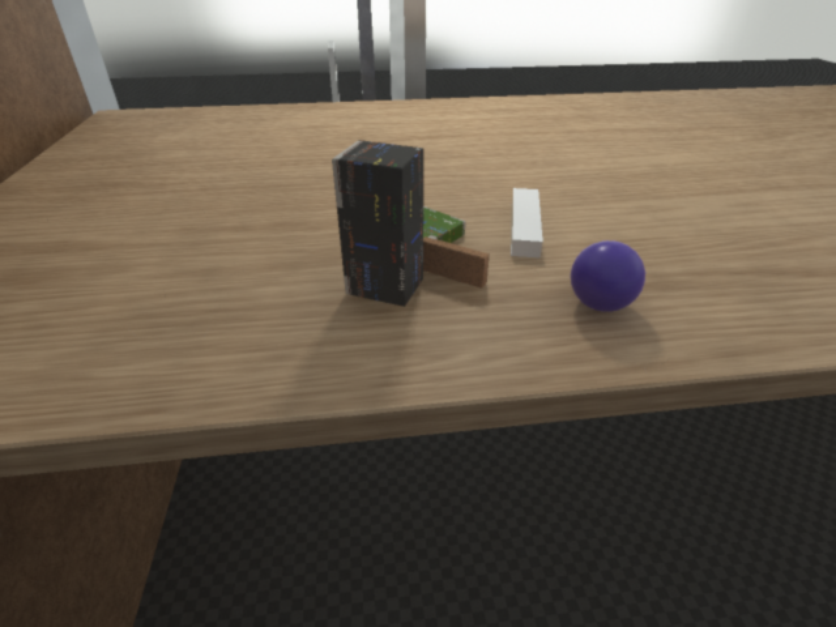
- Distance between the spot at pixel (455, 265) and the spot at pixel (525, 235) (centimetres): 9 cm
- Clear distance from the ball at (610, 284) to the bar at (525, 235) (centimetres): 6 cm
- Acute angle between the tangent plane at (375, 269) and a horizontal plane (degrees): 90°
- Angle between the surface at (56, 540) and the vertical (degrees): 0°
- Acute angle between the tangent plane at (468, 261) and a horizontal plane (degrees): 89°
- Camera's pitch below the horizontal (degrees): 37°
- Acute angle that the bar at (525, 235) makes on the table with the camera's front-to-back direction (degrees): 9°
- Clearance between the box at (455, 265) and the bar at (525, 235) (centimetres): 6 cm
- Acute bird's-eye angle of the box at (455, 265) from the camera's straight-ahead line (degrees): 60°
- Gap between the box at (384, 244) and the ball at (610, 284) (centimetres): 12 cm
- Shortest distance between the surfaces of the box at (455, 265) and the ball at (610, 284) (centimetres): 7 cm
